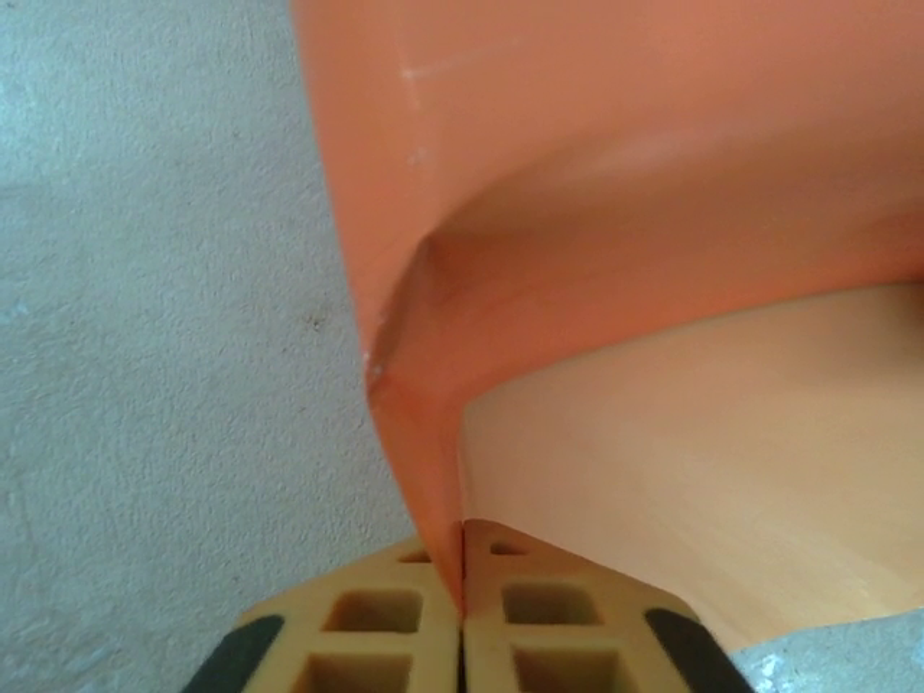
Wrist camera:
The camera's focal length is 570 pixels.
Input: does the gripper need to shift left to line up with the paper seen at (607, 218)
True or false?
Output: false
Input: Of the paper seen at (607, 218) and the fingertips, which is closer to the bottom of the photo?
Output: the fingertips
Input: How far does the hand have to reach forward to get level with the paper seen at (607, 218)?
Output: 0.039 metres
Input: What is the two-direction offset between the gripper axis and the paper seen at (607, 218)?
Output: right by 0.028 metres and up by 0.046 metres
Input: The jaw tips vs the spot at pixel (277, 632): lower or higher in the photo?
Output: higher
